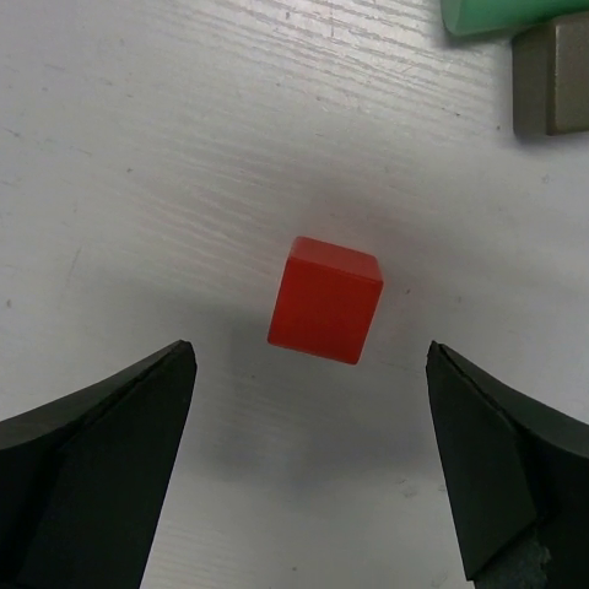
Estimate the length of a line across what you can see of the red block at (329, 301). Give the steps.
Actual size ≈ 3.0 cm
Edge pixels: (278, 287), (374, 314)
Apparent size = sqrt((374 - 278)^2 + (314 - 287)^2) = 100 px
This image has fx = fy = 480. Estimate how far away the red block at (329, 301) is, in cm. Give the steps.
Depth = focal length * actual size / apparent size = 480 * 3.0 / 100 = 14.4 cm
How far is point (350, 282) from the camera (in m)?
0.144
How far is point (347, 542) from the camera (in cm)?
21.7
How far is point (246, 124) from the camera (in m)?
0.156
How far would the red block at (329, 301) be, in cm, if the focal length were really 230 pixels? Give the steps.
Depth = focal length * actual size / apparent size = 230 * 3.0 / 100 = 6.9 cm
